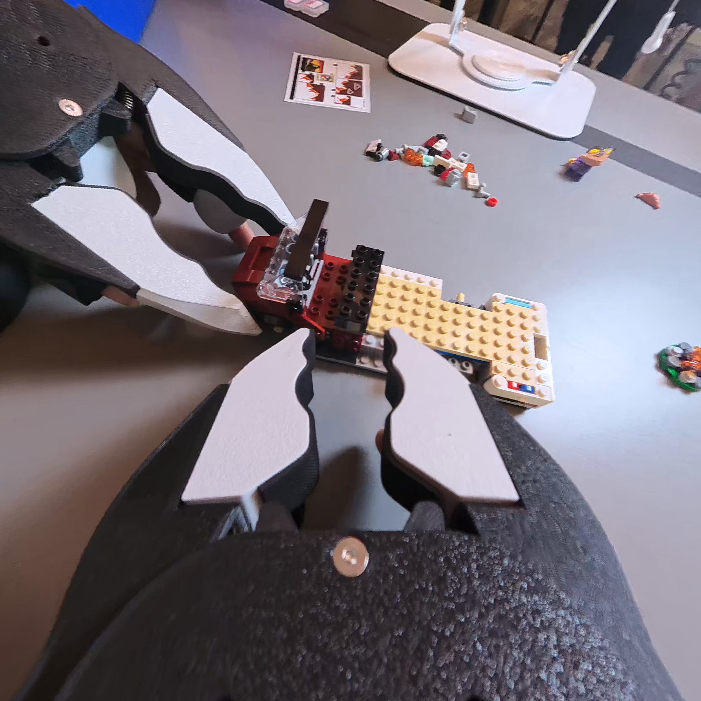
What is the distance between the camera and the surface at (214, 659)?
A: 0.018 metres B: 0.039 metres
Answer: B
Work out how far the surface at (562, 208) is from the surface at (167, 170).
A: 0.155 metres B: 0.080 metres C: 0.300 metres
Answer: C
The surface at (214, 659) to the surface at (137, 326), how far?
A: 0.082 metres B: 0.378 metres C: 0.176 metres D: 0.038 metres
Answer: C
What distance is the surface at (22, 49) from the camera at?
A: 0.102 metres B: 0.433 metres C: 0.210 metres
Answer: A
